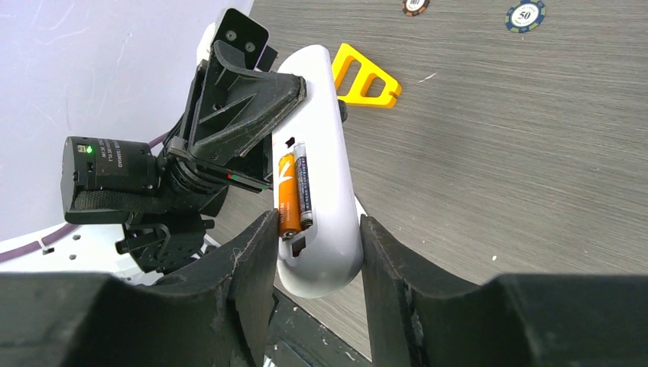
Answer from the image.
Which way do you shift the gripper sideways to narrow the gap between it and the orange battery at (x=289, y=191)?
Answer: left
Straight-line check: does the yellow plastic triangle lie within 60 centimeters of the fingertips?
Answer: yes
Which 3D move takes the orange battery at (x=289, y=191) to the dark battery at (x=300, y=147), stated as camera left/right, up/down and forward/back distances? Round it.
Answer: right: 0 centimeters, then up: 2 centimeters, then forward: 1 centimeter
